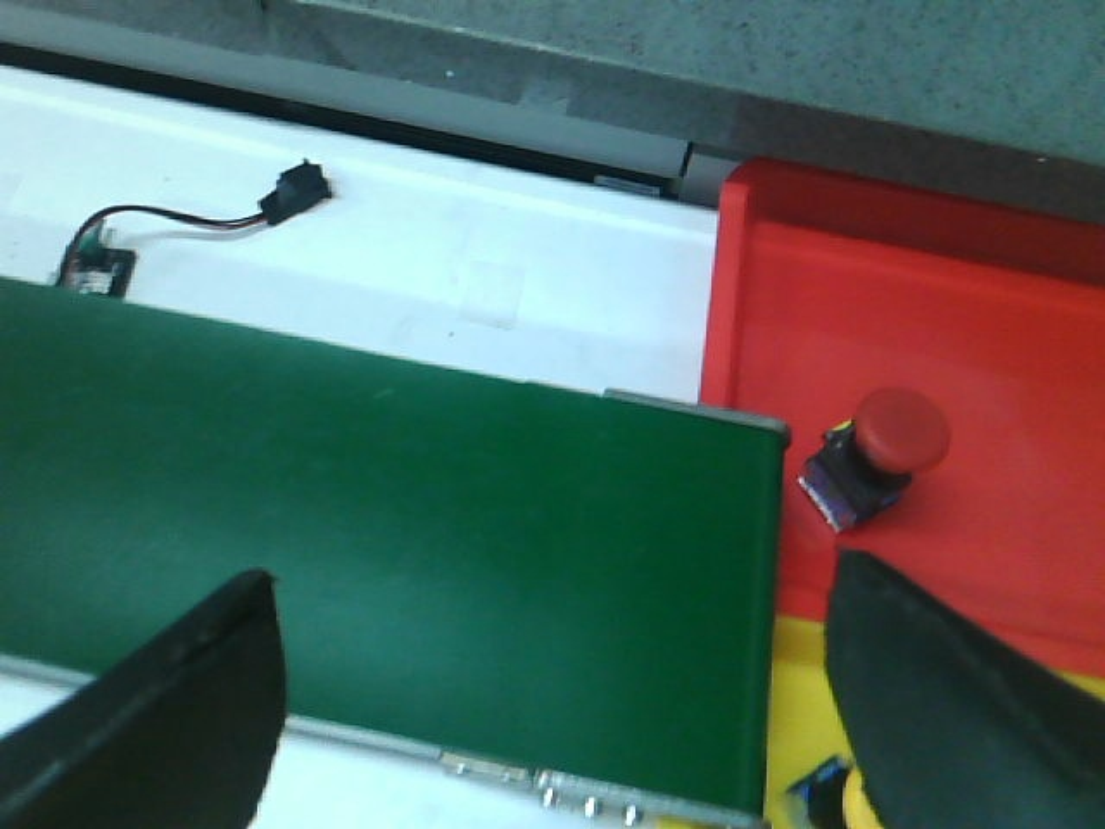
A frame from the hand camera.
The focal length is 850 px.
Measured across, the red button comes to 38 mm.
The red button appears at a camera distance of 342 mm.
